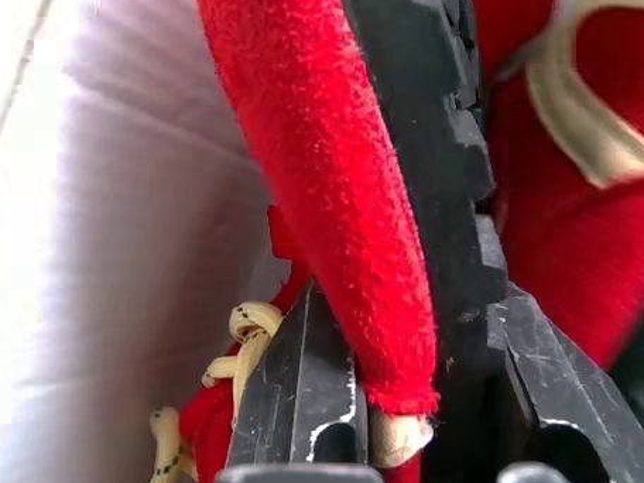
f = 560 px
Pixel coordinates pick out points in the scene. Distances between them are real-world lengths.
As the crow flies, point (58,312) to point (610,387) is 135 mm.
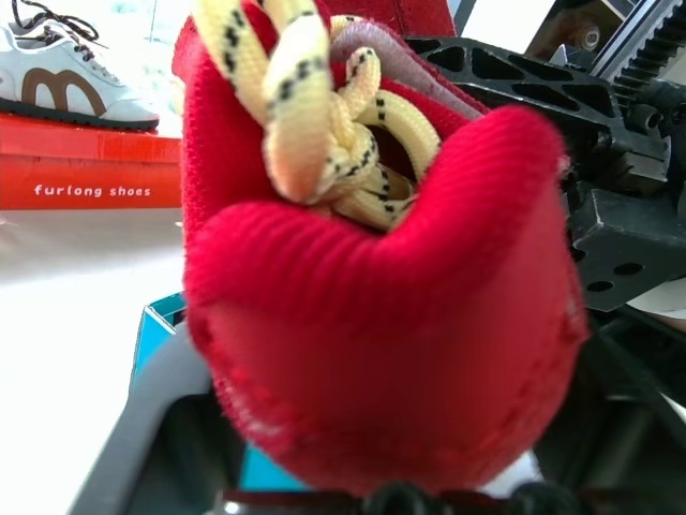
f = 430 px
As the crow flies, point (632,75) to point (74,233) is 330 mm.
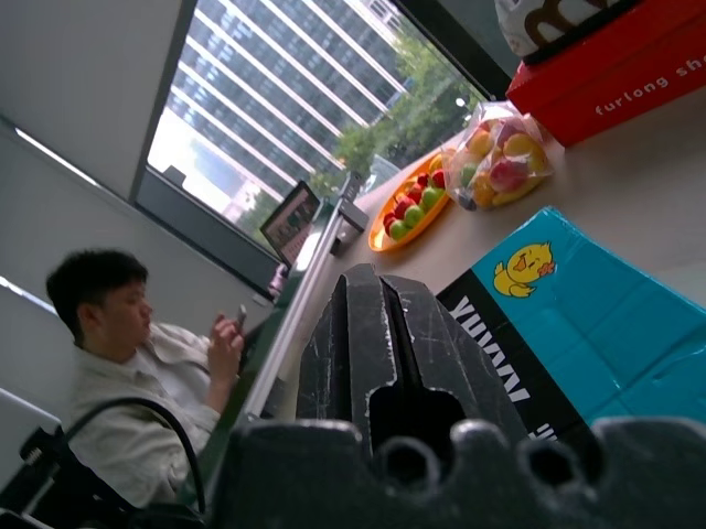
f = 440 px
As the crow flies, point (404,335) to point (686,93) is 384 mm.
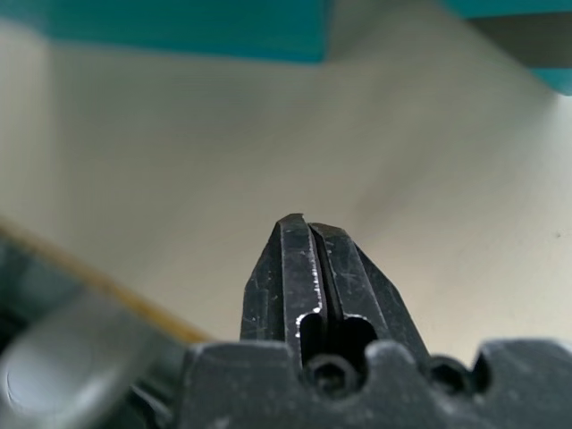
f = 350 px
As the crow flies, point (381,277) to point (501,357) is 25 mm.
